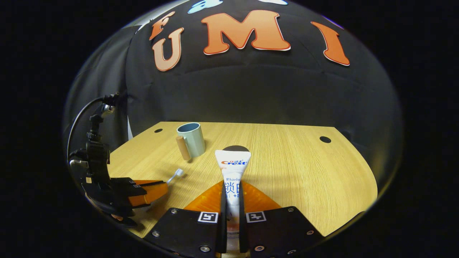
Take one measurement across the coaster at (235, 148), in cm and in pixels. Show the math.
Actual span ~ 7.6 cm
Edges: (225, 147), (247, 148)
Span in pixels = sqrt((247 - 225)**2 + (148 - 147)**2) = 22 px
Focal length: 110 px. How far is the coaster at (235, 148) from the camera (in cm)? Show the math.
Distance = focal length * actual span / span in pixels = 110 * 7.6 / 22 = 38.0 cm
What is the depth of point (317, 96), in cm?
35.6
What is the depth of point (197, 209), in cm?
7.3
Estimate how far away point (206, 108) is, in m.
0.572
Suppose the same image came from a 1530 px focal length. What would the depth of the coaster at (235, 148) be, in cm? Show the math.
Distance = focal length * actual span / span in pixels = 1530 * 7.6 / 22 = 528.5 cm
